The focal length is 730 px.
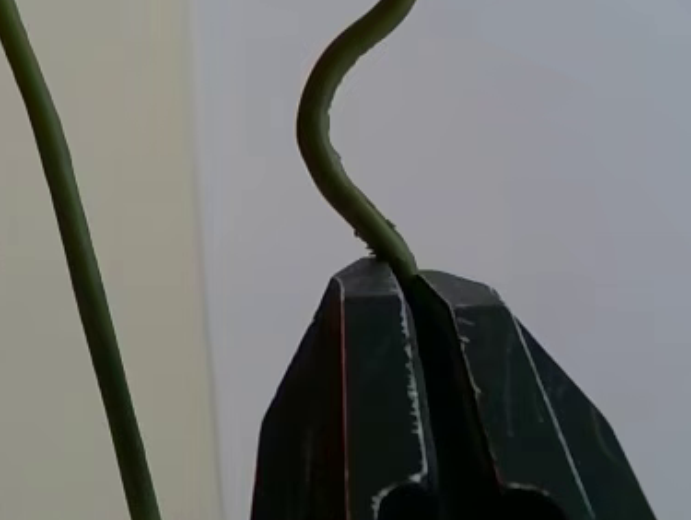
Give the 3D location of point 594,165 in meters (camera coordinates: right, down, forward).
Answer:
(0.202, -0.077, 0.586)

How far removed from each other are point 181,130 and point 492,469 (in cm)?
58.2

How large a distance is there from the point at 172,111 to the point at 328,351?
0.57m

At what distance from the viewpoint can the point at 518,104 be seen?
59.0 centimetres

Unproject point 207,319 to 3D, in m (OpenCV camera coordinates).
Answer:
(-0.121, 0.052, 0.640)

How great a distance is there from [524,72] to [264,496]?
574mm

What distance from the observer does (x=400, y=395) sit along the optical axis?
6.5cm

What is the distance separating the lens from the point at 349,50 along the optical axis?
9.1 centimetres

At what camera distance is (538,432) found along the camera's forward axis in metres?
0.06

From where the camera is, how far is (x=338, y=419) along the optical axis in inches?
2.47

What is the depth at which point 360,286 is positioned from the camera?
7.9 centimetres

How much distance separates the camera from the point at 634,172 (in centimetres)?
58.2

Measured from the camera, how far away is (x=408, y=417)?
0.06m

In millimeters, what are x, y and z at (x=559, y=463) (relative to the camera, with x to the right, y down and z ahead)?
(18, 17, 62)

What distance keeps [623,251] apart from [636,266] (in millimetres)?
16

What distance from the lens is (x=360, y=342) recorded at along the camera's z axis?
0.07 meters

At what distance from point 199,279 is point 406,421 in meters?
0.58

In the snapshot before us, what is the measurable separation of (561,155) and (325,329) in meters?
0.55
